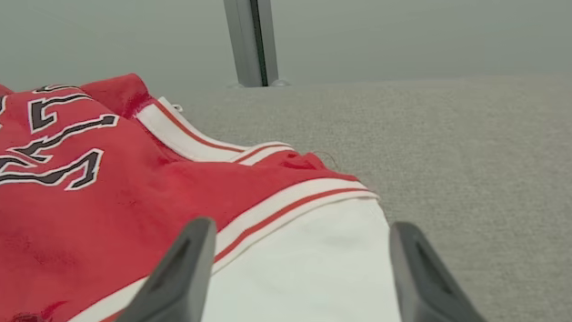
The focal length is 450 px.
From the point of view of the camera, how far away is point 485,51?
64.2 cm

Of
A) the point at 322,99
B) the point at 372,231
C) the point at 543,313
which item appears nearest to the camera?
the point at 543,313

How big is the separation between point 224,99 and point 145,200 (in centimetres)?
17.7

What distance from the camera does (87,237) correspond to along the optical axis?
21.4 centimetres

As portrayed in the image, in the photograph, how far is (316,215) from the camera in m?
0.211

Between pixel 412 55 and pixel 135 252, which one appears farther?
pixel 412 55

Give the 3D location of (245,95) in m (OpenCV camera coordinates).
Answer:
(-0.035, -0.056, 0.395)

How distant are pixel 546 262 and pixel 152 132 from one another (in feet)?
0.784

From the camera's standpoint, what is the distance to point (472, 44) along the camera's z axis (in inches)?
25.16

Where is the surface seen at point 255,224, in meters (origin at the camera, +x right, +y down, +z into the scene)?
(-0.014, 0.030, 0.211)

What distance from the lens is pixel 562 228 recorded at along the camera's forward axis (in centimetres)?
21.2

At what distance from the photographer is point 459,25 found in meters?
0.631

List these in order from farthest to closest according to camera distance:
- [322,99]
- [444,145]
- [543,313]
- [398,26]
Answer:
[398,26] → [322,99] → [444,145] → [543,313]

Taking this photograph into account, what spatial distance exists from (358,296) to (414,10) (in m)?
0.541

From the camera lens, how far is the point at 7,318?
0.620 ft

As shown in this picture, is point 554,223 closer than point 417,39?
Yes

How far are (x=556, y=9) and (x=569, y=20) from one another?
0.082 ft

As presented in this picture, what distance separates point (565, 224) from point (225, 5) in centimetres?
55.0

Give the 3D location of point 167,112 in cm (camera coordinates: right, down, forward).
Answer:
(-8.0, -3.3, 31.2)

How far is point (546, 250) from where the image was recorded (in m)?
0.200

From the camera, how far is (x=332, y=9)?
0.643 metres

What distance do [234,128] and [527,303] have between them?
0.224 meters
